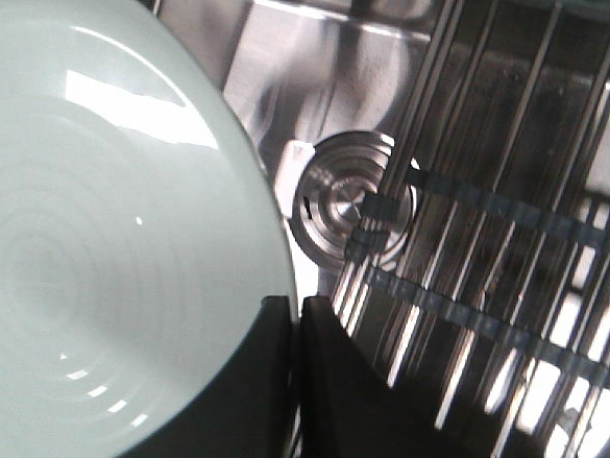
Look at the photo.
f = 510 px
Camera-to-point <167, 272> range (mm)? Leave out the unit.
144
Please tell me the depth of point <582, 379> as seen from the camera. Use mm. Leave out the unit.
317
From this vantage point, how far off is point <14, 94> (mm)? Leave out the unit.
148
How far away from the viewer does point <534, 52> sit (mm)? Leave out the unit.
317
